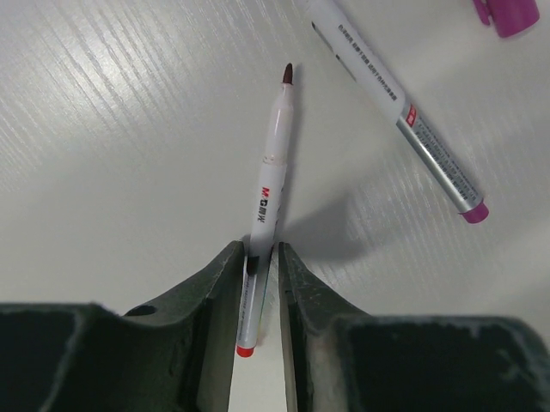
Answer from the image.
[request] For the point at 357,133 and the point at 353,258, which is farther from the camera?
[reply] point at 353,258
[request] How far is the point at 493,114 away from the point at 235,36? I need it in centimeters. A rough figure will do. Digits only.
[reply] 10
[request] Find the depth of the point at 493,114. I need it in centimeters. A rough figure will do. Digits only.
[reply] 12
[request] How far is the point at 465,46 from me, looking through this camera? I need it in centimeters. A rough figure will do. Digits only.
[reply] 11
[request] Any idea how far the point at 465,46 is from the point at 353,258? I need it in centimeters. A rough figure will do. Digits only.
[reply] 9
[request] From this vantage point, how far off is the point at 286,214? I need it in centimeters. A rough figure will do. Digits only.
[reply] 14
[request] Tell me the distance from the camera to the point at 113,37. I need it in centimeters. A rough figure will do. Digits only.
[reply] 12
